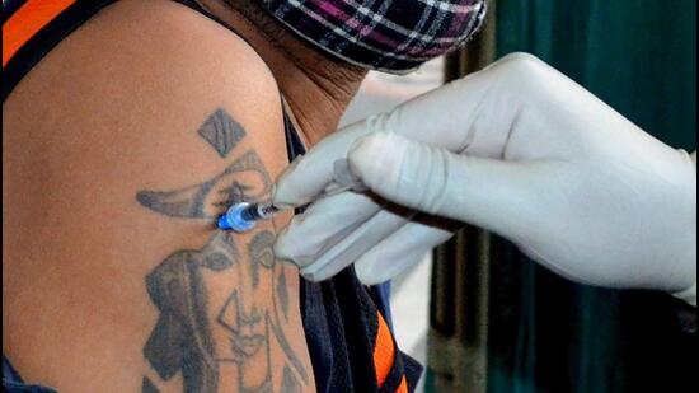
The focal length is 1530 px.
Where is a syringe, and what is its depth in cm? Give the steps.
Position in the image: (267, 210)
Edge pixels: (219, 225), (353, 177)
Apparent span = √((353 − 219)² + (225 − 177)²) = 142 px
Real span ≈ 5.0 cm
Depth = focal length × real span / apparent span = 1530 × 5.0 / 142 = 53.9 cm
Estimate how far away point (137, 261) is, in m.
0.529
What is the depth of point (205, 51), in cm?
54.7
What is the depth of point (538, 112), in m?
0.530
